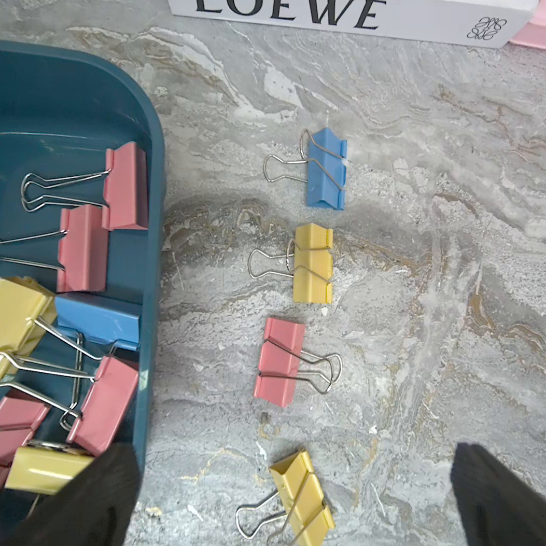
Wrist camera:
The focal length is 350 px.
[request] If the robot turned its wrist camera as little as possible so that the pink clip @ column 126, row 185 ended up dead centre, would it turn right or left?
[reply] Left.
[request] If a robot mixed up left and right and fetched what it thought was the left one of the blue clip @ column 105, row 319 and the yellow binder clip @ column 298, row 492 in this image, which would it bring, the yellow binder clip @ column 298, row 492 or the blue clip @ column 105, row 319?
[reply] The yellow binder clip.
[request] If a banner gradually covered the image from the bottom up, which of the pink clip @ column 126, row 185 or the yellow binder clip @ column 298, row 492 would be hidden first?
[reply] The yellow binder clip.
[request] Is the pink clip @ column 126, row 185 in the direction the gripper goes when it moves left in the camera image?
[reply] Yes.
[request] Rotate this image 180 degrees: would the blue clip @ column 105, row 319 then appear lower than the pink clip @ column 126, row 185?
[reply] No.
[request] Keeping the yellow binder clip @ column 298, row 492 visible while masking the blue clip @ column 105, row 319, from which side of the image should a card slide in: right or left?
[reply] Left.
